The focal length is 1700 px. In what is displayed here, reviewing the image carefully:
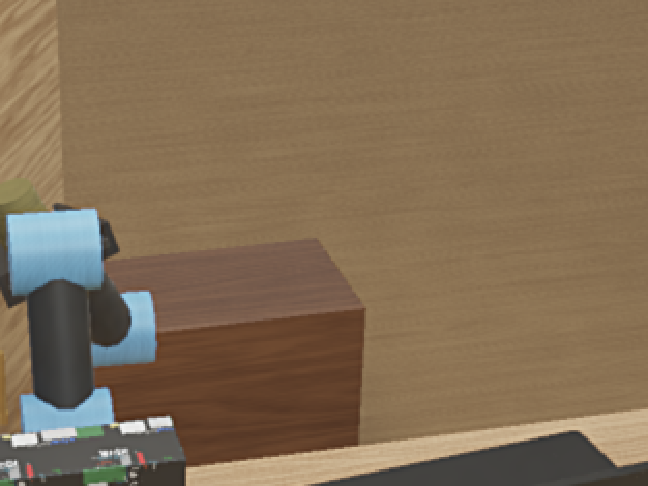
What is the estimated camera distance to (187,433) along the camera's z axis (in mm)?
2597

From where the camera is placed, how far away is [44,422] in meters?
1.396

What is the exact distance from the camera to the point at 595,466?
173.8 cm

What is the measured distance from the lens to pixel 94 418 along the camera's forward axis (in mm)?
1405

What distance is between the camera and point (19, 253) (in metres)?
1.383
